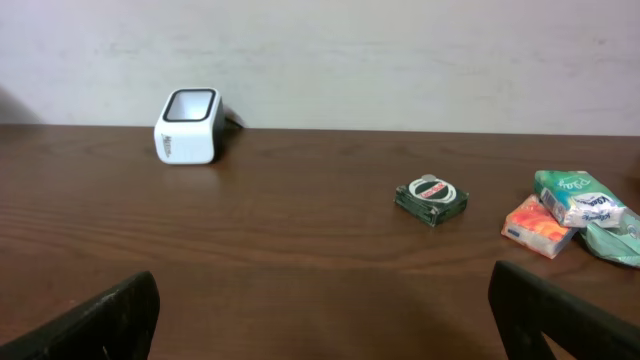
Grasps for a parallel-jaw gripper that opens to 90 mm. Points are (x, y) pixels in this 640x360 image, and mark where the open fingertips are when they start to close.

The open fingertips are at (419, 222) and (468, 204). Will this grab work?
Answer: Yes

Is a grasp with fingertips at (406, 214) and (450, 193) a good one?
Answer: Yes

